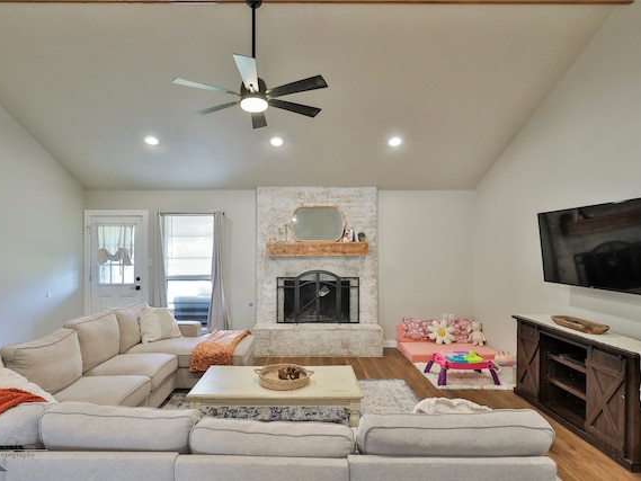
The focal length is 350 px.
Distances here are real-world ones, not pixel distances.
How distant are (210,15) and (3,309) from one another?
4031 millimetres

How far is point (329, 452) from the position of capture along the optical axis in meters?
1.28

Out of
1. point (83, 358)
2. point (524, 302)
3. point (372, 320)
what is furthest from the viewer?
point (372, 320)

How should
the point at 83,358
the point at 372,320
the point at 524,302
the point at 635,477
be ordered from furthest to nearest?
the point at 372,320, the point at 524,302, the point at 83,358, the point at 635,477

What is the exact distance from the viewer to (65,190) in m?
5.03

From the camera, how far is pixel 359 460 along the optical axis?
4.12 feet

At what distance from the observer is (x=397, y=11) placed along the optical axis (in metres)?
3.08

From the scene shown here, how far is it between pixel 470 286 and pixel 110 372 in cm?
490

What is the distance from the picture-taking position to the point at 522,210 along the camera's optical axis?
431cm

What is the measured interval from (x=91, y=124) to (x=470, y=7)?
4.32 meters

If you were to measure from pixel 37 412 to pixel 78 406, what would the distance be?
148 millimetres

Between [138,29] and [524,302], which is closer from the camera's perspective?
[138,29]

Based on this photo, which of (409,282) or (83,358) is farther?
(409,282)

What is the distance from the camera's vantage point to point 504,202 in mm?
4710

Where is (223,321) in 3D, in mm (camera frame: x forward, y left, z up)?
(5235, 1466, -1227)

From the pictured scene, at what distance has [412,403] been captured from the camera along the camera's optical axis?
338 centimetres

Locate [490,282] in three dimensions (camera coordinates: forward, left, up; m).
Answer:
(5.03, -2.43, -0.60)

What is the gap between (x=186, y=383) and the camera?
3.47 m

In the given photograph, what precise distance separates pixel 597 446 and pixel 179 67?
4937 millimetres

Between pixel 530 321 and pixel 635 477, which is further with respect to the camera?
pixel 530 321

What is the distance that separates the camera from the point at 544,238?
3.50m

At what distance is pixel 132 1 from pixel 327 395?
3.56 metres

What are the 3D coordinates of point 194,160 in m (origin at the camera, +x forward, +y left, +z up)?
(4.86, 1.77, 1.12)
